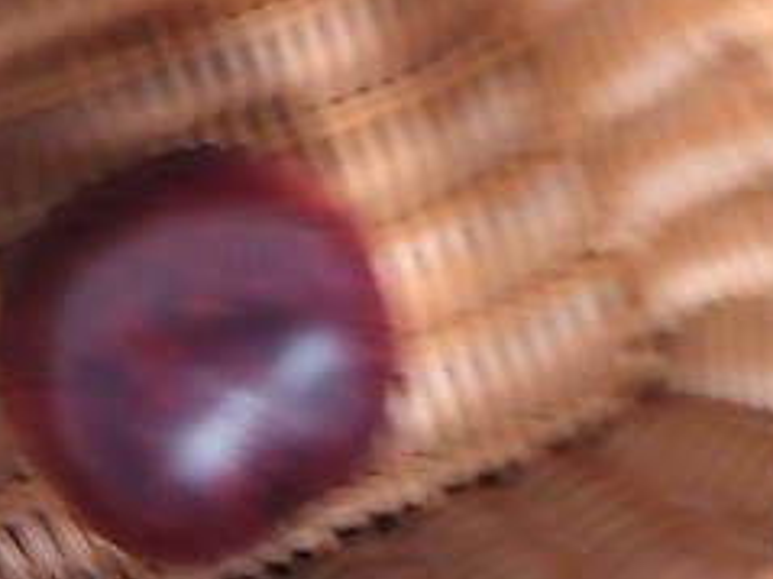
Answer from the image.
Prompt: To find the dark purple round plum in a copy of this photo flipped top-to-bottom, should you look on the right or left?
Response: Left

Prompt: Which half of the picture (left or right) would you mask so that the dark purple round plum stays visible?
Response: Right

